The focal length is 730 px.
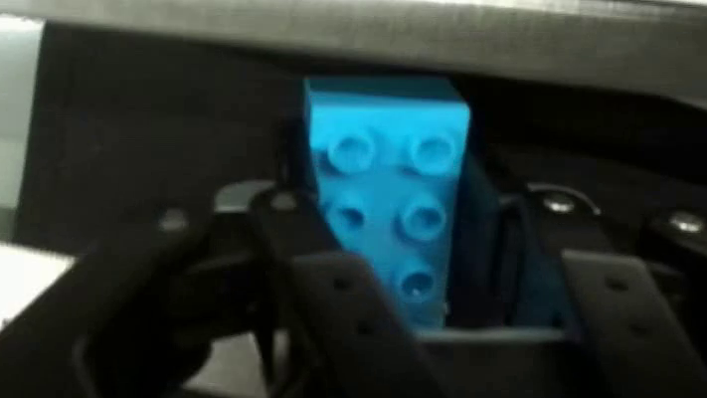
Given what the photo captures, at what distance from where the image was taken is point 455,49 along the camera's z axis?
15.3 cm

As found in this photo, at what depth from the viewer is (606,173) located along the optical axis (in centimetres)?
22.2

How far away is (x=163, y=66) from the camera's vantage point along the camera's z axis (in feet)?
0.658

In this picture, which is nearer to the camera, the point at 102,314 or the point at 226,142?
the point at 102,314

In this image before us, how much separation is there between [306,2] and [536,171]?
0.100m

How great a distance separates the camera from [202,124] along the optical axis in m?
0.207

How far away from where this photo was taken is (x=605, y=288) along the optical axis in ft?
0.328

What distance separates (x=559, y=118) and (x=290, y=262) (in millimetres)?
133

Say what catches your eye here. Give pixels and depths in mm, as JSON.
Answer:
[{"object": "blue block", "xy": [386, 119], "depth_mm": 145}]

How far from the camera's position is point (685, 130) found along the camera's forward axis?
0.721 feet

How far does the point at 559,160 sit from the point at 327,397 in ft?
0.500

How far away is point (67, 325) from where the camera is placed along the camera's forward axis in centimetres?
9.0

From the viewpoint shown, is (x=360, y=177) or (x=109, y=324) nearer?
(x=109, y=324)

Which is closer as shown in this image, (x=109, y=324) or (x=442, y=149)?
(x=109, y=324)

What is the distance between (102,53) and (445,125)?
10.6 centimetres

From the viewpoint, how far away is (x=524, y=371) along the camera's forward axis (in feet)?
0.308

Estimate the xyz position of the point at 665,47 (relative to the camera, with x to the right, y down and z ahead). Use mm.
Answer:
(62, -31, 156)

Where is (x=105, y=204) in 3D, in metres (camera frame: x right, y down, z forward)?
(-0.074, 0.002, 0.211)
